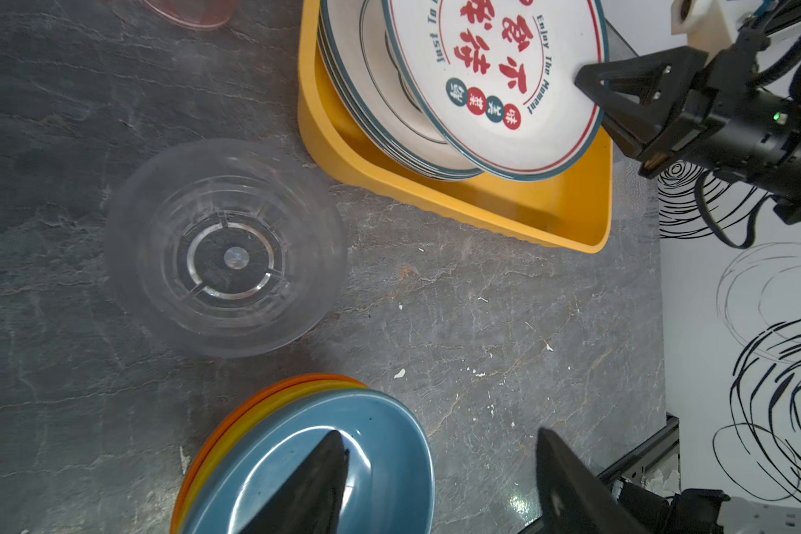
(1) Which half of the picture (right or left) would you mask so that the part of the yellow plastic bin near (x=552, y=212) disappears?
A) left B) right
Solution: B)
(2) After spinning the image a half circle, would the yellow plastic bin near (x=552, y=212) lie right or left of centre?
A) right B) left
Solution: B)
